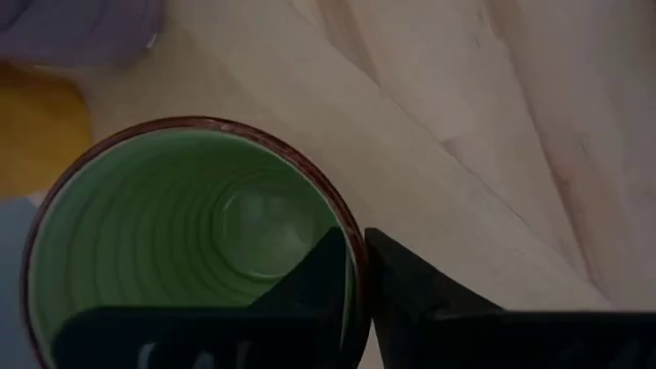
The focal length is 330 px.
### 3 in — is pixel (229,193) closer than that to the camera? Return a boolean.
False

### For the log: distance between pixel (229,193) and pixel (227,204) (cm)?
0.6 cm

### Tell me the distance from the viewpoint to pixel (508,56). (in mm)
292 mm

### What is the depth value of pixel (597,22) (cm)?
27.9 cm

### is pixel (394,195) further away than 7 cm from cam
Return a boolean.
True

